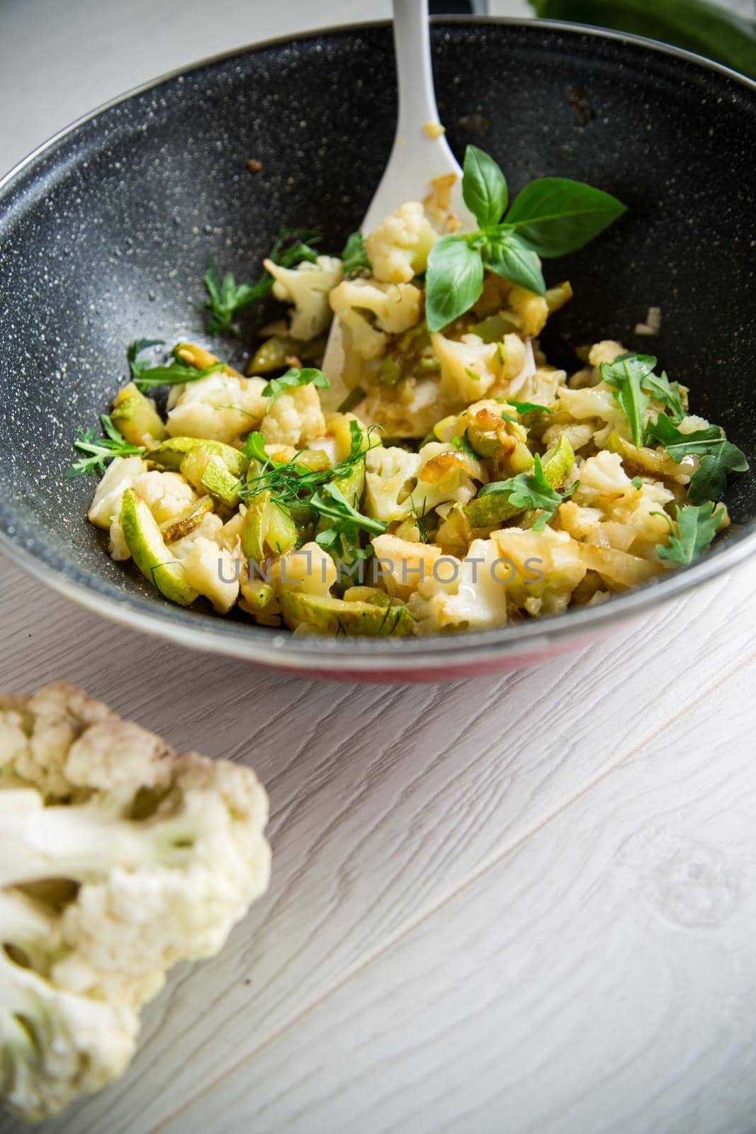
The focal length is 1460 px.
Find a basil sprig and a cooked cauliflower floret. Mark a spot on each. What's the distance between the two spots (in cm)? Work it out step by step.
Basil sprig: at (509, 238), depth ≈ 62.7 cm
Cooked cauliflower floret: at (461, 592), depth ≈ 52.4 cm
Difference across the image ≈ 15.2 cm
Depth difference = 62.7 - 52.4 = 10.3 cm
Total distance = √(difference across the image² + depth difference²) = √(15.2² + 10.3²) = 18.4 cm
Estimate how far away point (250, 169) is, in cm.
66.4
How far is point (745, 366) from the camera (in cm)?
58.7
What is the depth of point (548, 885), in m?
0.498
